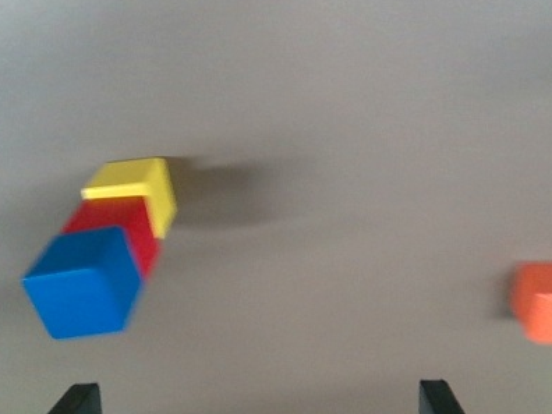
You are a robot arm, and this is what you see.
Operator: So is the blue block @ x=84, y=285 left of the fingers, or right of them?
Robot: left
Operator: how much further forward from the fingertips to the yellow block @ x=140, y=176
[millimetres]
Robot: 252 mm
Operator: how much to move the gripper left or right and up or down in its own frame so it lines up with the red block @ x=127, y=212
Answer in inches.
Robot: left: 4.1 in, then up: 0.9 in
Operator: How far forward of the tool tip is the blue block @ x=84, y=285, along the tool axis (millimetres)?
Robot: 148 mm
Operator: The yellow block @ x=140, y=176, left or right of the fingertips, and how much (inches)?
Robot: left: 4.1 in
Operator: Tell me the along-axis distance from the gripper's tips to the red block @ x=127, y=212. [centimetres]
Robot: 21.4 cm
